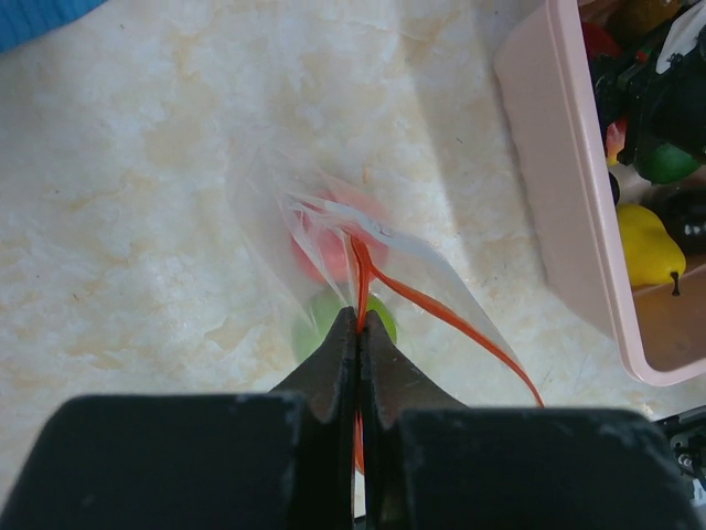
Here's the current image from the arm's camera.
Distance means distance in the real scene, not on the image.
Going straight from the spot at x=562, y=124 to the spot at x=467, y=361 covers 0.251 m.
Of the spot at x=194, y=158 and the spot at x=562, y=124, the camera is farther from the spot at x=194, y=158.
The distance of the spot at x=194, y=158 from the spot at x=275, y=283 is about 0.128 m.
